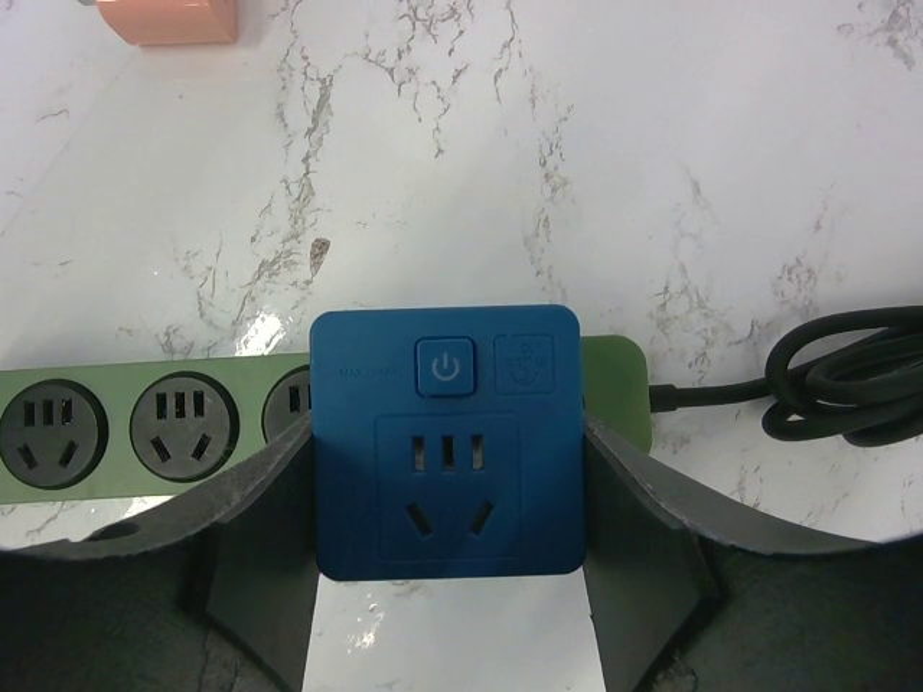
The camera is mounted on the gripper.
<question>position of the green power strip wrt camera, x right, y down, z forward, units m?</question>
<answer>0.051, 0.005, 0.187</answer>
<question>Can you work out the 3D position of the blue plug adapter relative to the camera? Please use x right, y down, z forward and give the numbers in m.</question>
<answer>-0.002, 0.014, 0.122</answer>
